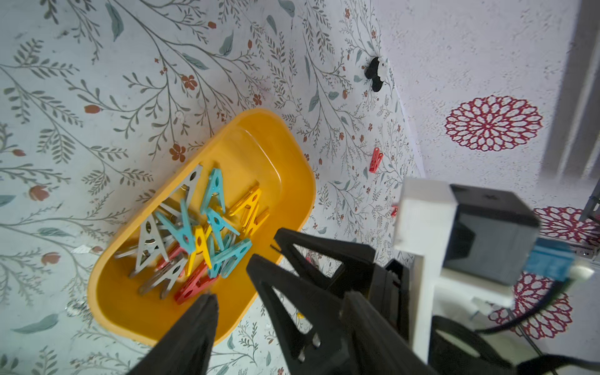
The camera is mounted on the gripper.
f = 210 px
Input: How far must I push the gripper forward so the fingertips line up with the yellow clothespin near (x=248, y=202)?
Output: 190 millimeters.
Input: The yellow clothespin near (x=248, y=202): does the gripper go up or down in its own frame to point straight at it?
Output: Down.
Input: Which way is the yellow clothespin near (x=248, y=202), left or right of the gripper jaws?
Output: Left.
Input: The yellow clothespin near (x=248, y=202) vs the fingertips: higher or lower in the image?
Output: Higher.
